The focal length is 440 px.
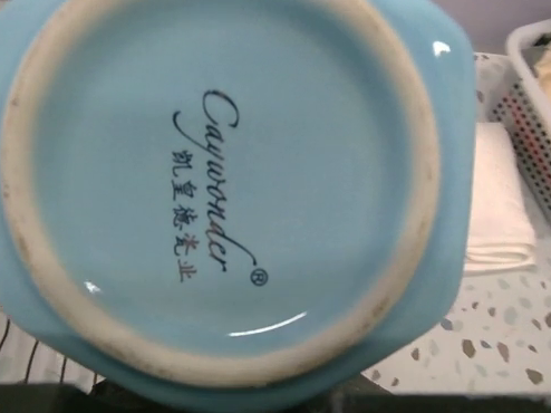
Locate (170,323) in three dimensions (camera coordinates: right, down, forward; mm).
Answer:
(-15, 17, 63)

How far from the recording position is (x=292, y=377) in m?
0.064

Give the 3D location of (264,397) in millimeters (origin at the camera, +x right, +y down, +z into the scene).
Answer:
(-2, 29, 64)

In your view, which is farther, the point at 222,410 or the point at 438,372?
the point at 438,372

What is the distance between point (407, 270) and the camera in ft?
0.212

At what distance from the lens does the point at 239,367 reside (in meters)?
0.061

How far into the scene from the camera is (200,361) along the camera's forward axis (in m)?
0.061

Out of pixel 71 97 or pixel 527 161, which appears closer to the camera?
pixel 71 97

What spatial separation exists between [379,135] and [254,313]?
3.3 centimetres

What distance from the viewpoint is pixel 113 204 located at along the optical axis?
2.56 inches

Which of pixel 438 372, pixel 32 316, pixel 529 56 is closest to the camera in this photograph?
pixel 32 316

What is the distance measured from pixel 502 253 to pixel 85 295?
0.478 m

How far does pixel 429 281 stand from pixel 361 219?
15mm

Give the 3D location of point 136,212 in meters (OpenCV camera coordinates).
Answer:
(-0.021, 0.001, 0.065)

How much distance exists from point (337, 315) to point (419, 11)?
0.157 feet

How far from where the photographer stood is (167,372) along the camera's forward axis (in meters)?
0.060

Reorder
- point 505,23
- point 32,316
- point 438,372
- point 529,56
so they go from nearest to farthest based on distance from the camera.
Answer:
point 32,316 < point 438,372 < point 529,56 < point 505,23

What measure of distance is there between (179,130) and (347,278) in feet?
0.110

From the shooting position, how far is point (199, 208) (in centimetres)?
6.5

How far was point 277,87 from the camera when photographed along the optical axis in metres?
0.066

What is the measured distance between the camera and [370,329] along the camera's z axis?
6.4 cm
